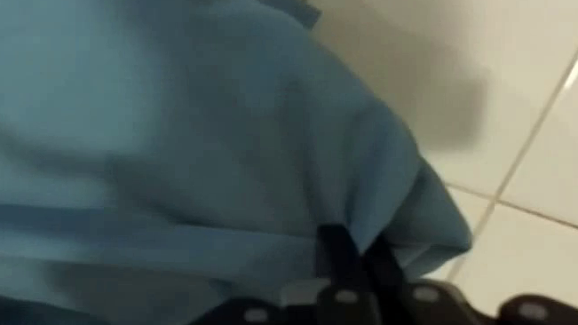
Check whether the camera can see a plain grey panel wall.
No
